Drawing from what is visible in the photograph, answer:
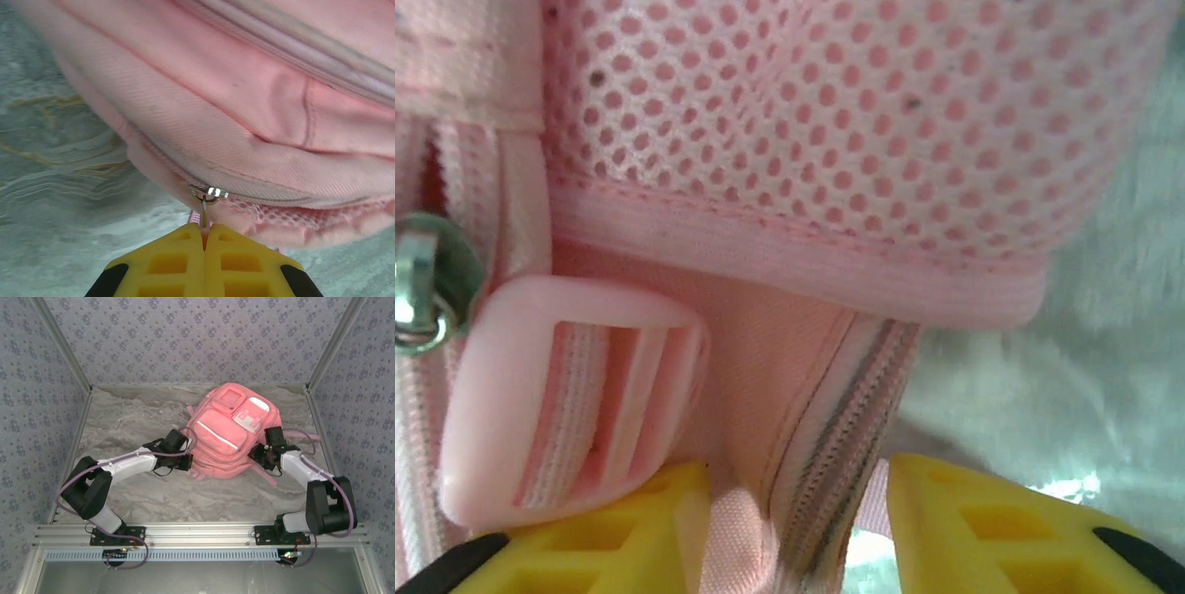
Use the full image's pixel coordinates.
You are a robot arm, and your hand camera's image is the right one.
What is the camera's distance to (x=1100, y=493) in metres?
0.109

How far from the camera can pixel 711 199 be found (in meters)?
0.073

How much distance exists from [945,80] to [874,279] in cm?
2.8

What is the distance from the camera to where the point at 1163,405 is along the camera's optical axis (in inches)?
4.01

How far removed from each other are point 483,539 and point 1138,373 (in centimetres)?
12.3

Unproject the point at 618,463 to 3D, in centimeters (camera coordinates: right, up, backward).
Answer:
(-2.7, -2.6, -7.4)

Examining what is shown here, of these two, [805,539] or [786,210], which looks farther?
[805,539]

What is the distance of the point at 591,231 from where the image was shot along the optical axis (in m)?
0.075

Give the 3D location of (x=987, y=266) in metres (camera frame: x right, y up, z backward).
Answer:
(0.029, 0.005, -0.071)

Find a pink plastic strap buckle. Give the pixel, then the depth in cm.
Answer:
[567,396], 6.6 cm

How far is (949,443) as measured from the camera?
0.121 metres

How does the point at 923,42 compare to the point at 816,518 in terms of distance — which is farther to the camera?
the point at 816,518

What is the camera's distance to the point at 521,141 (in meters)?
0.065

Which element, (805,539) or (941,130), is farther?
(805,539)

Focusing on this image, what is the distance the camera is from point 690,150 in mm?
71

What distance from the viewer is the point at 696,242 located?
74mm

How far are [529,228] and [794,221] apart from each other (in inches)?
1.48

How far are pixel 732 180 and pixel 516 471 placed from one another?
0.163 feet
